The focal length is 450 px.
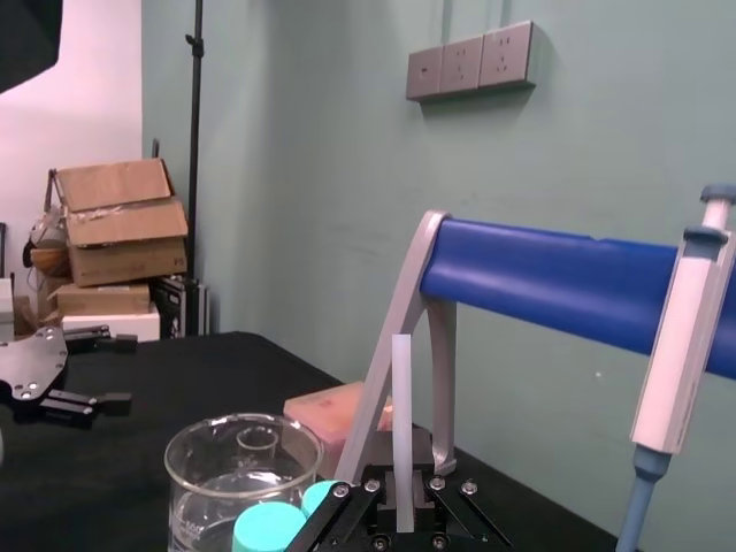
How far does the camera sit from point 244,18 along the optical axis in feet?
4.763

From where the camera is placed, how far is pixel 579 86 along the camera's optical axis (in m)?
0.668

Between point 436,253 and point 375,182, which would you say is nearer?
point 436,253

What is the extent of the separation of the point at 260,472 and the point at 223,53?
5.375 feet

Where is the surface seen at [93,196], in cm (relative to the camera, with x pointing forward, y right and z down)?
(163.8, -101.7, -31.9)

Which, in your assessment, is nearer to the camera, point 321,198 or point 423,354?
point 423,354

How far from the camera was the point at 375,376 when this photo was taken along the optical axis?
0.389 metres

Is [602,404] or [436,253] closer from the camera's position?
[436,253]

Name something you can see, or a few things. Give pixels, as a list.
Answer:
- stirring rod (403, 403)

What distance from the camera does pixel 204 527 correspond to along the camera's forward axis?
0.238 metres

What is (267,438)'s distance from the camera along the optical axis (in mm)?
316

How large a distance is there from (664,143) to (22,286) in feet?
9.052

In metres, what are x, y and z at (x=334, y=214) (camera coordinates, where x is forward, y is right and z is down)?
(1.145, -0.097, -0.174)

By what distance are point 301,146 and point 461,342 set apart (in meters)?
0.717

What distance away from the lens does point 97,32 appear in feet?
7.329

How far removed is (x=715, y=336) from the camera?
9.59 inches

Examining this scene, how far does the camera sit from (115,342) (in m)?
0.413

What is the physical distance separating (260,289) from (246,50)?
0.774m
